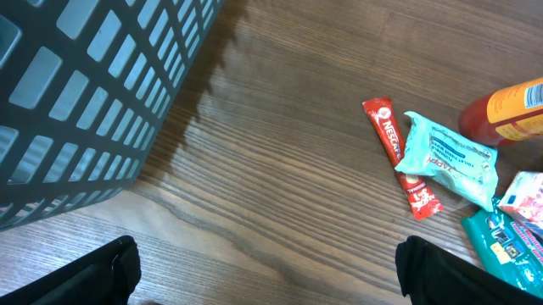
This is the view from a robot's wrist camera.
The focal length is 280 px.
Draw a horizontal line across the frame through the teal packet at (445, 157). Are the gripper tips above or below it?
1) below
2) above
1
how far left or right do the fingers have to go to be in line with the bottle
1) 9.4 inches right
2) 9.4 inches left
1
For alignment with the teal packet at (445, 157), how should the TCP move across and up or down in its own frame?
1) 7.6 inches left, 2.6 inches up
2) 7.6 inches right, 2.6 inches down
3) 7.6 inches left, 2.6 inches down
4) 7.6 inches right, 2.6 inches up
2
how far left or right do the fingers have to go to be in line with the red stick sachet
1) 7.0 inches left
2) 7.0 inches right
2
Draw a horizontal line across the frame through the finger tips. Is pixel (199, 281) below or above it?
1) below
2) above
1
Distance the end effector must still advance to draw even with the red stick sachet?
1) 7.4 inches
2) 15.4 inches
1
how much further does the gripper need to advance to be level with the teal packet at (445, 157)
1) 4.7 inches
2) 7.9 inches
2
